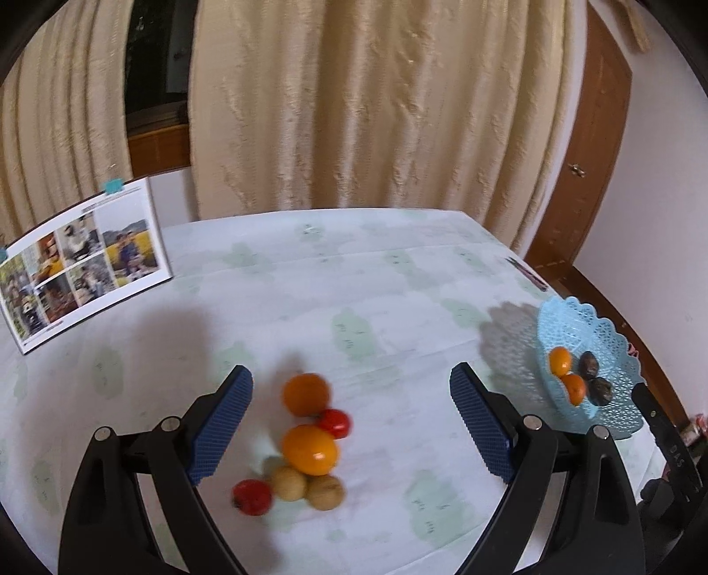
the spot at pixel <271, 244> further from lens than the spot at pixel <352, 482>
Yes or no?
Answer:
yes
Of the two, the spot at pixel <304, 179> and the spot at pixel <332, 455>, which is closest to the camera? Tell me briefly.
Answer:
The nearer one is the spot at pixel <332, 455>.
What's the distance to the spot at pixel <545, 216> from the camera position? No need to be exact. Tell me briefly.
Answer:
The camera is 1255 mm from the spot at pixel <545, 216>.
